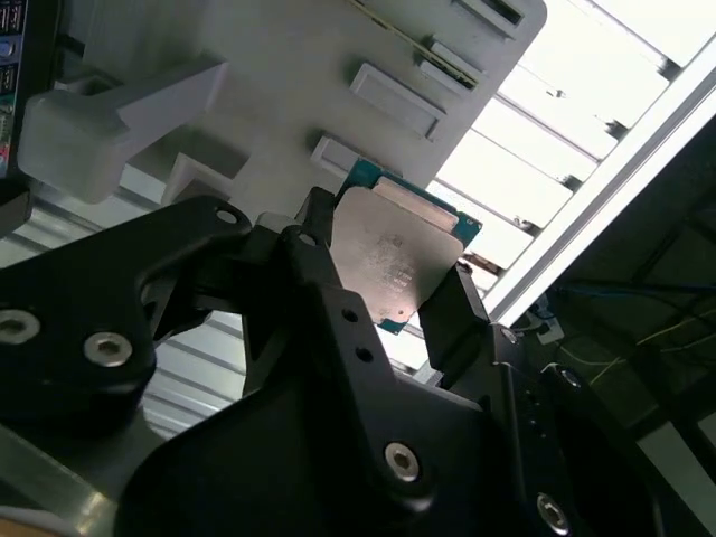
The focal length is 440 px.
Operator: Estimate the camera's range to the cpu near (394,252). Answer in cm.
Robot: 14.1
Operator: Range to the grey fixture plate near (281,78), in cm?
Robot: 25.7
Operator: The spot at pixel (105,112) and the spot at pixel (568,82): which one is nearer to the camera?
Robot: spot at pixel (105,112)
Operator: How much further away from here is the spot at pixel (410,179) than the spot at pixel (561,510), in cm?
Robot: 21.9
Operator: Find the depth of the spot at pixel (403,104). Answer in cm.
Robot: 25.3
